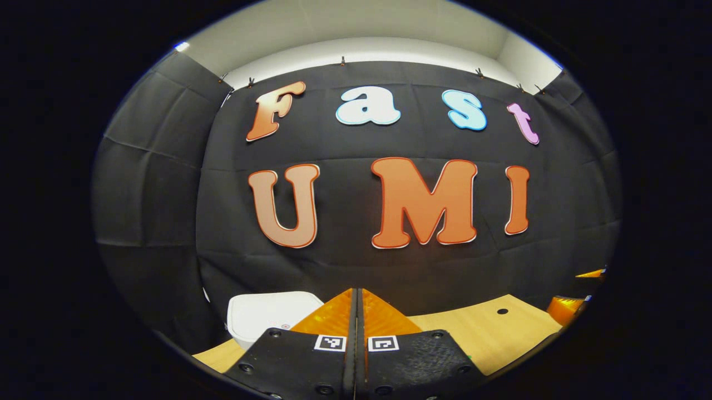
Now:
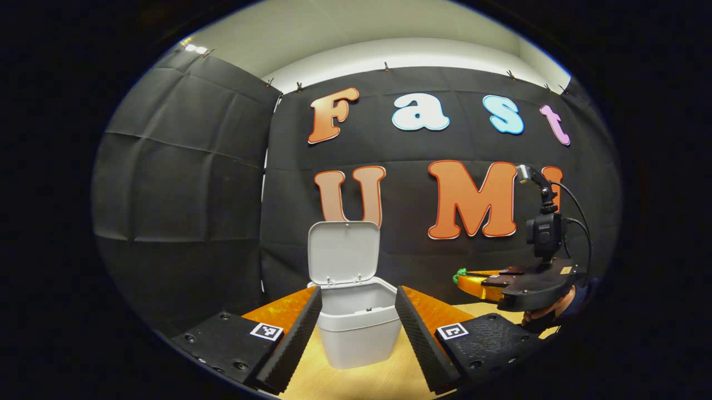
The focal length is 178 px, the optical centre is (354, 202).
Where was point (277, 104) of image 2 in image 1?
[225, 100]
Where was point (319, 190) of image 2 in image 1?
[252, 193]
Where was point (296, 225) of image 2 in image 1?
[231, 231]
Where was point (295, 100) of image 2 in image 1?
[243, 96]
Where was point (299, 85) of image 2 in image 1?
[251, 81]
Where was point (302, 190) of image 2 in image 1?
[236, 192]
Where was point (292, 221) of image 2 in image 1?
[229, 227]
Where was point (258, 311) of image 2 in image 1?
on the gripper
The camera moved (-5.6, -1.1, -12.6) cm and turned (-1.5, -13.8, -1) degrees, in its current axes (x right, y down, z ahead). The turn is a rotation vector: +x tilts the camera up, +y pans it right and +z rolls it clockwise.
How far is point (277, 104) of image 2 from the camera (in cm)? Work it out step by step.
Match in image 1: (225, 100)
Lens distortion: too large to triangulate
Depth by eye ≈ 97.0 cm
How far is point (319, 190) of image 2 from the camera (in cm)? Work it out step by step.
Match in image 1: (252, 193)
Lens distortion: too large to triangulate
Depth by eye ≈ 82.5 cm
